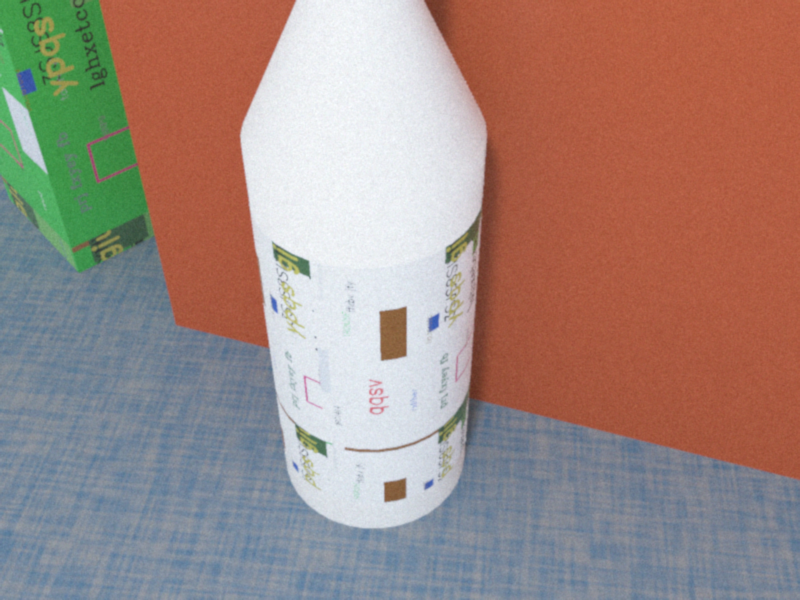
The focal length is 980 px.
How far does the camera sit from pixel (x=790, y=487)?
Around 0.341 metres.
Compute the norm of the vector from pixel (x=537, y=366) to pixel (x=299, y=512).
Around 0.097 metres.
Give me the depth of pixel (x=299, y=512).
Around 0.335 metres.
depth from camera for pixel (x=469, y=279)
Around 0.274 metres.
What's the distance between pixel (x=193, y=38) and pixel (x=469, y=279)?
Around 0.113 metres.
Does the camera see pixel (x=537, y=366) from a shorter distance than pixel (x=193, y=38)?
No.
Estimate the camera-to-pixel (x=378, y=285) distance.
Around 0.251 metres.
